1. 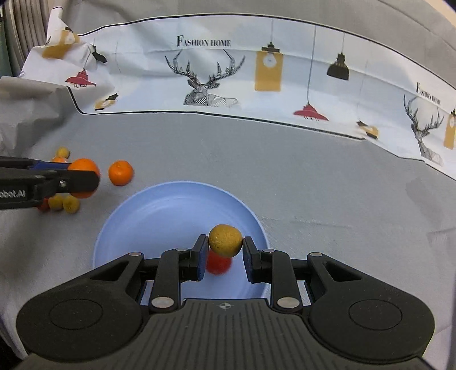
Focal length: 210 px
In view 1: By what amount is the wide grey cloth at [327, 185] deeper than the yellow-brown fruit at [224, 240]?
0.171 m.
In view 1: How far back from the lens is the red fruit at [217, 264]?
0.214 m.
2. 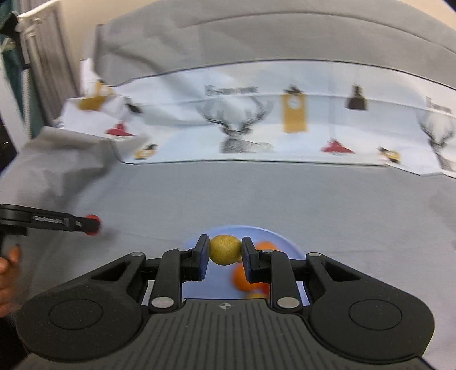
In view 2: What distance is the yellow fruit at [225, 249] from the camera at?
0.127 m.
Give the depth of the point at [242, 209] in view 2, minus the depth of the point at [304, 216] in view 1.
0.096 m.
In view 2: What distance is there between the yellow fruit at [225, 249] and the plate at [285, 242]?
0.189 m.
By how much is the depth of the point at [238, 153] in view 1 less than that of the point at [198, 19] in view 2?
0.070 m.
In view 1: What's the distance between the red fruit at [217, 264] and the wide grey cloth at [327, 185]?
0.212 m.
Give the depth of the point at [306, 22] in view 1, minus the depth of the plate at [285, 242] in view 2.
0.051 m.
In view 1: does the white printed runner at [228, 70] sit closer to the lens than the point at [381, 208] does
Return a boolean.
False
